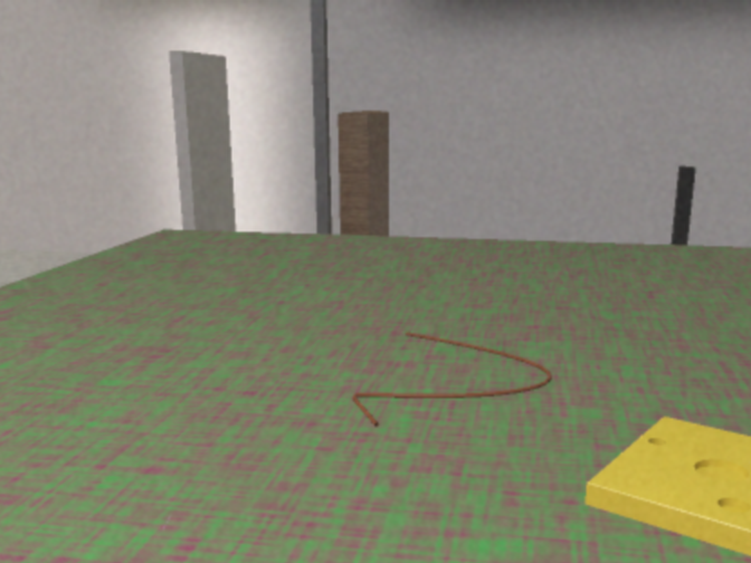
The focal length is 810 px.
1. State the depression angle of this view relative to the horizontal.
13°
